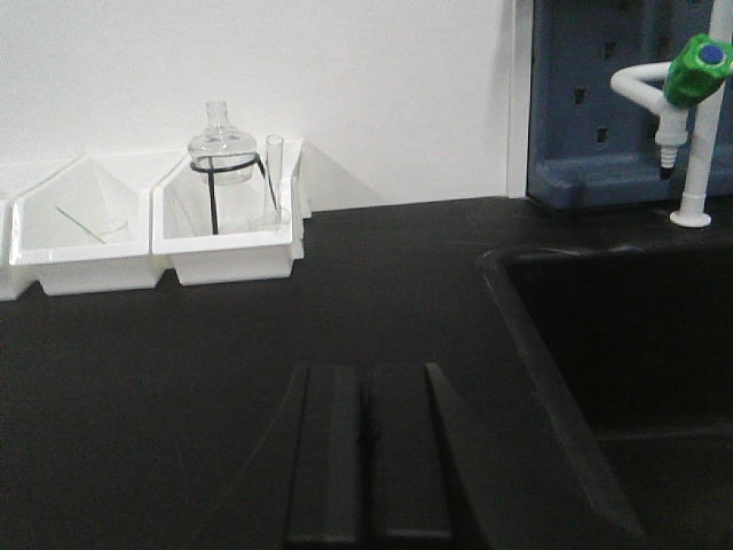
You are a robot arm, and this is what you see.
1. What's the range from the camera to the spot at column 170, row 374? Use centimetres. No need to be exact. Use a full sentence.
The spot at column 170, row 374 is at a depth of 51 centimetres.
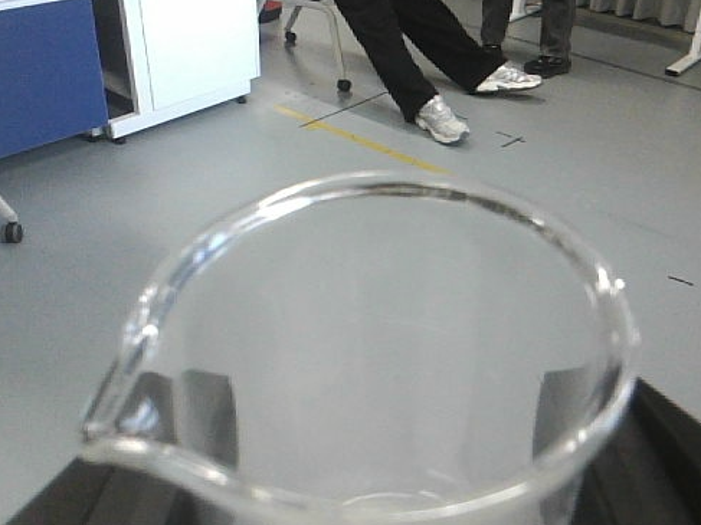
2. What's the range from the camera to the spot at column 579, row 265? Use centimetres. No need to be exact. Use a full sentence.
The spot at column 579, row 265 is at a depth of 11 centimetres.
